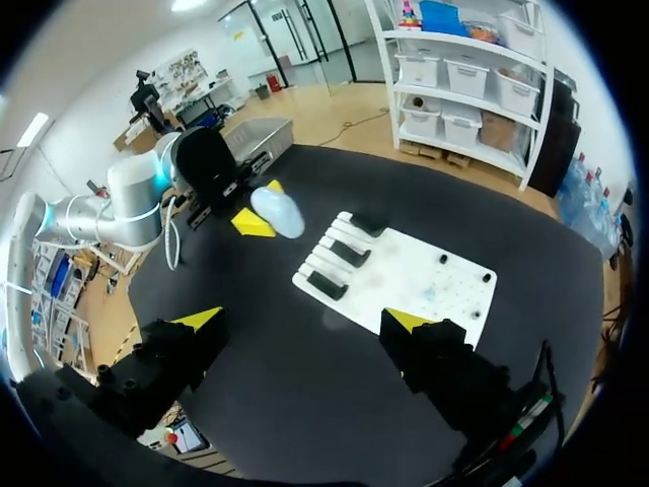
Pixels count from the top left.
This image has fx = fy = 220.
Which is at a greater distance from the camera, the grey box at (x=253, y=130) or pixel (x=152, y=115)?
pixel (x=152, y=115)
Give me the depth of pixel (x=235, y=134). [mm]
The depth is 652 mm.
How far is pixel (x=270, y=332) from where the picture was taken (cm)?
30.7 cm.
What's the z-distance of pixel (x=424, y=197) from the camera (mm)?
360 mm from the camera.
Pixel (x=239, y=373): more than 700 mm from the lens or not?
Nope
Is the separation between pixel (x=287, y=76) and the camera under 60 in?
Nope
